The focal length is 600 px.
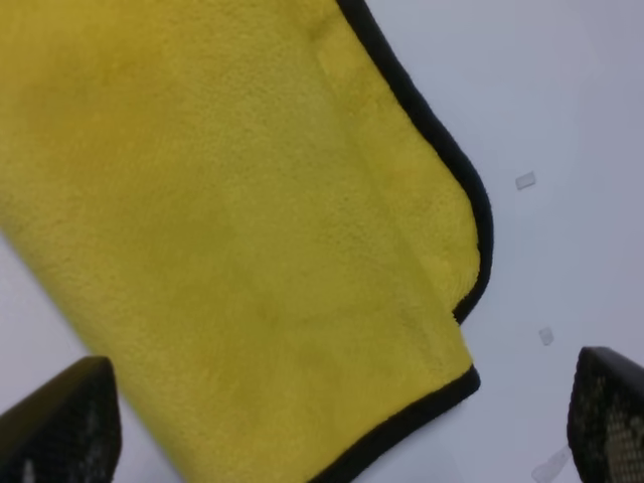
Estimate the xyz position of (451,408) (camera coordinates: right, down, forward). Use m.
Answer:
(0.051, 0.063, 0.236)

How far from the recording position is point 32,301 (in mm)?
206

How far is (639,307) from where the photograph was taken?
276 mm

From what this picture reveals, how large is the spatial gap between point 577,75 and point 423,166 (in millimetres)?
86

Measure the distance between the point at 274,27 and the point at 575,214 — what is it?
0.15 metres

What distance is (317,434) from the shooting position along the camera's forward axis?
0.749ft

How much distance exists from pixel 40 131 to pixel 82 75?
0.075ft

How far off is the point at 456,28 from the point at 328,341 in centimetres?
13.7

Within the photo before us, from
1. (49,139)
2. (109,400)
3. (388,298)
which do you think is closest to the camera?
(109,400)

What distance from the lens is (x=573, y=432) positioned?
4.71 inches

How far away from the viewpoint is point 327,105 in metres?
0.23

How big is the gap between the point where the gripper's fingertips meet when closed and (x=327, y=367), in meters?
0.11

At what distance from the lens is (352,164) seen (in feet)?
0.75

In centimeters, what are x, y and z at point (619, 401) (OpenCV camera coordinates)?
(4.9, 2.6, 10.1)

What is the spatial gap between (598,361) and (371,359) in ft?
0.43

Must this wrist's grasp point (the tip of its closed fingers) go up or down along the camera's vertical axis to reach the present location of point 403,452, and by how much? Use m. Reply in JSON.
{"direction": "down", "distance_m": 0.052}

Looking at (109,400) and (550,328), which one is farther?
(550,328)

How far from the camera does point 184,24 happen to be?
213 mm

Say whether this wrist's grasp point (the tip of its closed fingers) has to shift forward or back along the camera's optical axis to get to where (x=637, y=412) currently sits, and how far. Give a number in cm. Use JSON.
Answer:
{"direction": "back", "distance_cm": 2.3}

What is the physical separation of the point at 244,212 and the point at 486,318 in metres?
0.11

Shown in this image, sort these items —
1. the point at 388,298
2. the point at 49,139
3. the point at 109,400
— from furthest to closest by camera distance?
the point at 388,298 → the point at 49,139 → the point at 109,400

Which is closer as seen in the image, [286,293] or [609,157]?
[286,293]

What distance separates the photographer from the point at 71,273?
0.660ft

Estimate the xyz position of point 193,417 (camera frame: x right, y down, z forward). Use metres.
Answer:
(-0.043, 0.058, 0.208)

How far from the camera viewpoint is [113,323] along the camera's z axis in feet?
0.67

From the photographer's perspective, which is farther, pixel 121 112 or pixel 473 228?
pixel 473 228

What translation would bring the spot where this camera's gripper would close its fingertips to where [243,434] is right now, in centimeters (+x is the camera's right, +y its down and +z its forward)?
(-3.2, 3.6, 9.7)
